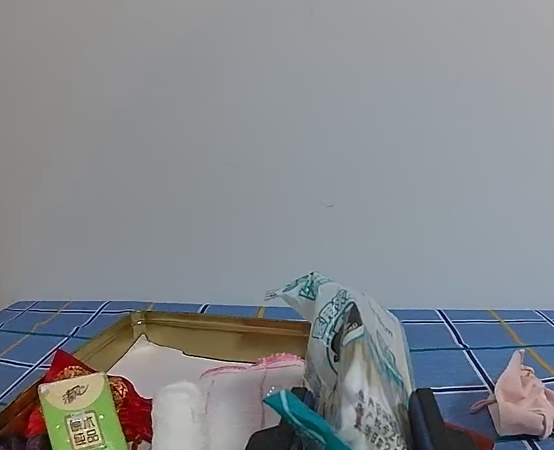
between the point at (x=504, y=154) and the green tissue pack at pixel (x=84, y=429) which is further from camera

the point at (x=504, y=154)

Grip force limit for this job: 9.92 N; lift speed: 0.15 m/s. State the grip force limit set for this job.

The grip force limit is 9.92 N.

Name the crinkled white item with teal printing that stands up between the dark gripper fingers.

a plastic bag

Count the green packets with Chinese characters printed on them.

There is one green packet with Chinese characters.

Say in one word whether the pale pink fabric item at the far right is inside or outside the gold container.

Outside

